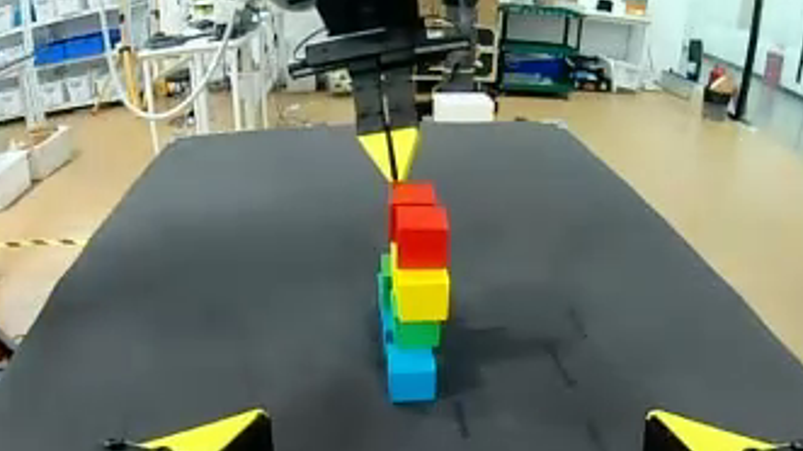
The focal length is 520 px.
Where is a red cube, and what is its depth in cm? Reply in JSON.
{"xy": [420, 221], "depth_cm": 30.7}
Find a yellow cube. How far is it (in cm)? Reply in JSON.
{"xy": [420, 292], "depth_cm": 30.8}
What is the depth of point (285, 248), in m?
0.487
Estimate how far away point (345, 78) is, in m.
3.579
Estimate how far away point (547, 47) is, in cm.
405.9
